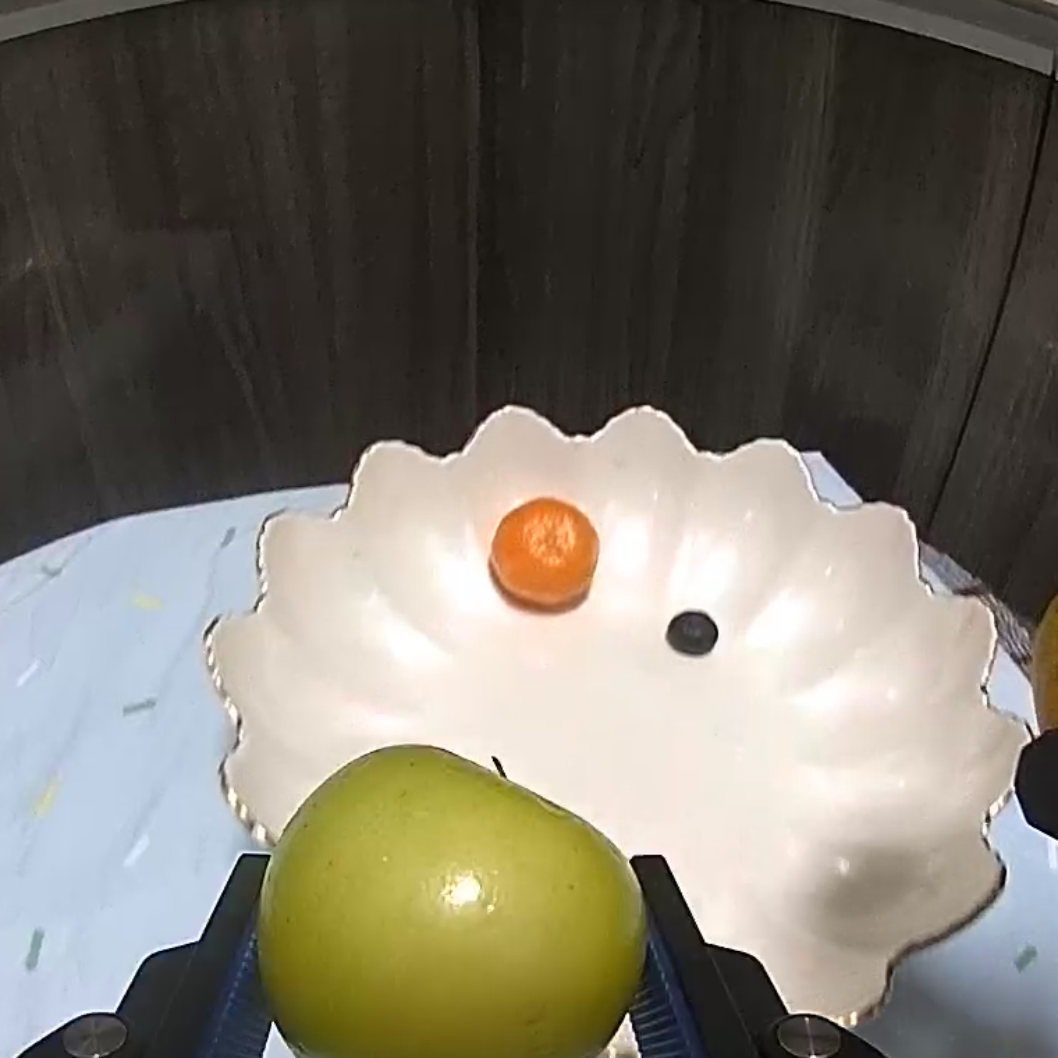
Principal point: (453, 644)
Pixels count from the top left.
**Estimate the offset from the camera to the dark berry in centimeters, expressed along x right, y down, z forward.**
(10.2, -1.1, 35.2)

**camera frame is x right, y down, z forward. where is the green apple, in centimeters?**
(0.0, 2.7, 8.0)

